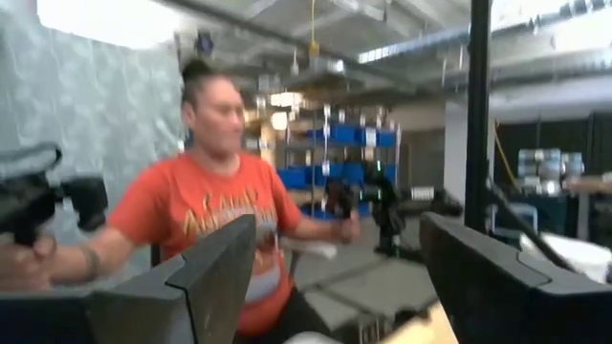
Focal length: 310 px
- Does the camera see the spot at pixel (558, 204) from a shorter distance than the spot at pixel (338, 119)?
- yes
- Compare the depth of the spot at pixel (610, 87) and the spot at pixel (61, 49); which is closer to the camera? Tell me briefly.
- Looks like the spot at pixel (61, 49).
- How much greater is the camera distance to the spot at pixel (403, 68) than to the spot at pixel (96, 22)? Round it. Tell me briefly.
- Around 192 cm, I think.
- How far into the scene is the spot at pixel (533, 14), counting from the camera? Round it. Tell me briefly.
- About 325 cm from the camera.
